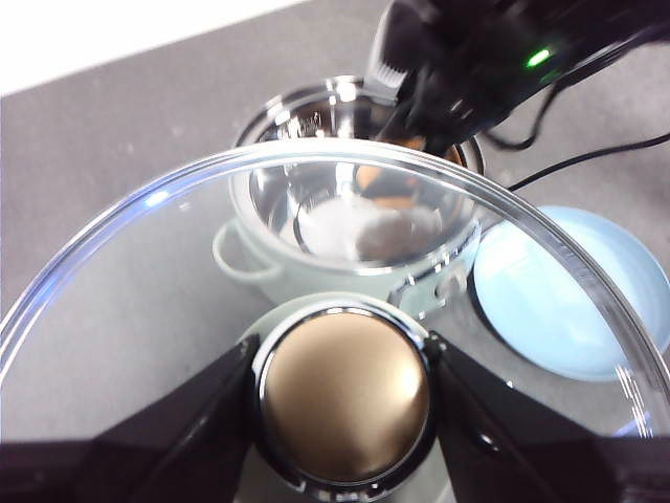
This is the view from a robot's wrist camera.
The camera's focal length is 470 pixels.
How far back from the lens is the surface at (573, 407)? 45.4 centimetres.
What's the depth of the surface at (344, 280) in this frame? 38.2 centimetres.
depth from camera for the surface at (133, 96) 71.5 centimetres.
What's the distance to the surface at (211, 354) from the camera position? 49.2 centimetres.
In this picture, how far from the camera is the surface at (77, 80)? 74.1 centimetres.
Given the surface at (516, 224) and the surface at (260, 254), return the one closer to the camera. The surface at (516, 224).
